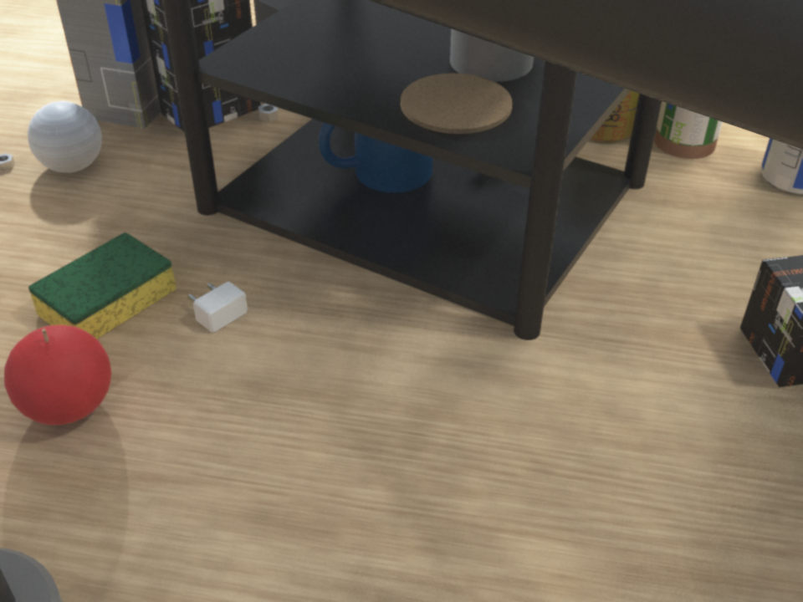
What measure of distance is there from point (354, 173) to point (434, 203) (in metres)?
0.089

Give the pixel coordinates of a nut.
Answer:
[268,113]

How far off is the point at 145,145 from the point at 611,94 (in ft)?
1.539

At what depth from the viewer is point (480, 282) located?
0.778 meters

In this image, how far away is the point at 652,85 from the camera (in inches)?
10.34

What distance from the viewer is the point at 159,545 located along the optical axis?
598 millimetres

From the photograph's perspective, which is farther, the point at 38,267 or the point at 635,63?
the point at 38,267

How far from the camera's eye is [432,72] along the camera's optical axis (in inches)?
30.43

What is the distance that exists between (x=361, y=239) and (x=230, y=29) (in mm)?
275

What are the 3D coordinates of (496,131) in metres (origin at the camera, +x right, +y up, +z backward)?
(0.071, 0.126, -0.704)

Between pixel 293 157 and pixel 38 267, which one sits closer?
pixel 38 267

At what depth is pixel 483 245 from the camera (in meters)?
0.815

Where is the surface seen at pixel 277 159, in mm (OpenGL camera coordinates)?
(-120, 137, -915)

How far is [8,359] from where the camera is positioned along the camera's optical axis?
2.115 ft

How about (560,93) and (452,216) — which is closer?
(560,93)

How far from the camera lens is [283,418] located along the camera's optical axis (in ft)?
2.225

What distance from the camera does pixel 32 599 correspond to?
1.738 feet

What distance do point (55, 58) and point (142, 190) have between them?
30.7 centimetres

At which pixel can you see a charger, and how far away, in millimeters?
(219, 306), 735 millimeters
